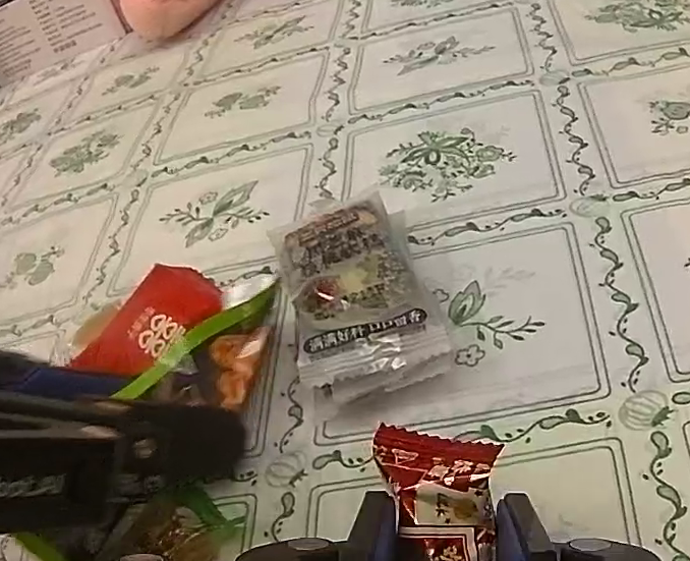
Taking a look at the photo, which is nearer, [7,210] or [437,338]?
[437,338]

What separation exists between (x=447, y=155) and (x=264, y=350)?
0.391 feet

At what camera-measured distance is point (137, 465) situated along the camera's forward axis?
173 mm

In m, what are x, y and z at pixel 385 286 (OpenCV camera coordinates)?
(0.012, 0.002, 0.226)

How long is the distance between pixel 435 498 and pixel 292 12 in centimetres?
40.0

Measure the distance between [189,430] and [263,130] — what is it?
0.20 m

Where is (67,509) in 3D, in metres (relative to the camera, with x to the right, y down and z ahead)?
(-0.054, 0.043, 0.135)

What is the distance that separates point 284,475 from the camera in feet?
0.70

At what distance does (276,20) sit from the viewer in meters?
0.47

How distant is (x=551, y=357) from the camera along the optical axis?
0.695ft

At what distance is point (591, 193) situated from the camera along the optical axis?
0.26 metres

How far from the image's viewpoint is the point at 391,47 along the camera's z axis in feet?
1.25

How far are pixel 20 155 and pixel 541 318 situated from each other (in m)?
0.37

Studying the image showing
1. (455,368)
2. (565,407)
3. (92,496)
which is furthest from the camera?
(455,368)

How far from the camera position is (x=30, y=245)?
36.7 cm

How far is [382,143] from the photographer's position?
12.74 inches

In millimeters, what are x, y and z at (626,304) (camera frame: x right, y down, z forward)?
(83, 7, 216)

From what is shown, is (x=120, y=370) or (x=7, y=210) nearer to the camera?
(x=120, y=370)

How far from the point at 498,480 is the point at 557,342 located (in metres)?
0.05

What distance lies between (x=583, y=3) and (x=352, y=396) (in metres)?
0.25

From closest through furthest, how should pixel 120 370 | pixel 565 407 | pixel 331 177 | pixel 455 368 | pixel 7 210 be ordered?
1. pixel 565 407
2. pixel 455 368
3. pixel 120 370
4. pixel 331 177
5. pixel 7 210

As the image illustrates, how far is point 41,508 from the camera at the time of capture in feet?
0.43

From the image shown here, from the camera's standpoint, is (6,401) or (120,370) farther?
(120,370)
